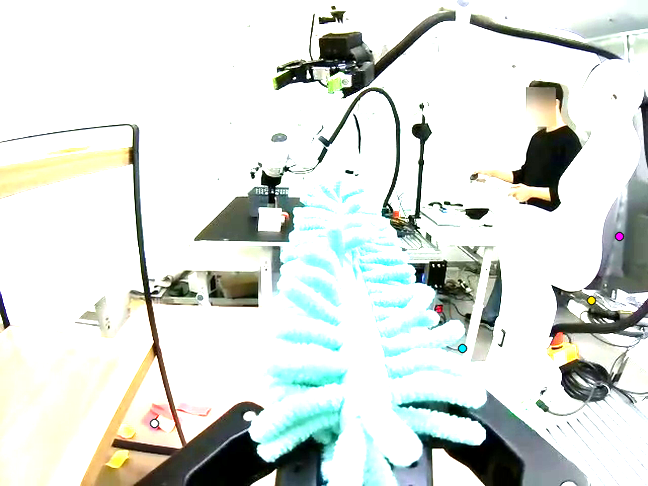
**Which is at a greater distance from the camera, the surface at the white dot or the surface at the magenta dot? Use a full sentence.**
Of the surface at the white dot and the surface at the magenta dot, the one farther from the camera is the surface at the magenta dot.

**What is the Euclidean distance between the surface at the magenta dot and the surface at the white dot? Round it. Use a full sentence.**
The real-world distance between the surface at the magenta dot and the surface at the white dot is approximately 3.6m.

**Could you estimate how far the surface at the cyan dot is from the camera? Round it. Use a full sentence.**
The distance from the camera to the surface at the cyan dot comes out to 2.1m.

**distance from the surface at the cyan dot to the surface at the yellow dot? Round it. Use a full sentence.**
distance from the surface at the cyan dot to the surface at the yellow dot is roughly 1.3m

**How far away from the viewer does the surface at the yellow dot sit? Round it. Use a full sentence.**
The scene depth at the surface at the yellow dot is 0.9m.

